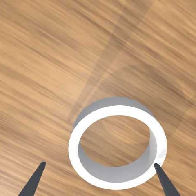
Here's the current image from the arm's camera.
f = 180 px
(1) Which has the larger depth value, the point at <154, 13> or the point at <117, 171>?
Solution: The point at <117, 171> sits farther back.
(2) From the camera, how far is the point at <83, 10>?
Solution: Close to 15.7 centimetres.
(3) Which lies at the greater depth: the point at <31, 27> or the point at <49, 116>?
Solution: The point at <49, 116> is farther.
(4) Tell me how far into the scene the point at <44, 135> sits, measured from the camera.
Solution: The depth is 19.6 centimetres.
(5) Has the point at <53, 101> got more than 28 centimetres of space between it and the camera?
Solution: nope
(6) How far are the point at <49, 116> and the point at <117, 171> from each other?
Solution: Just about 9.6 centimetres.
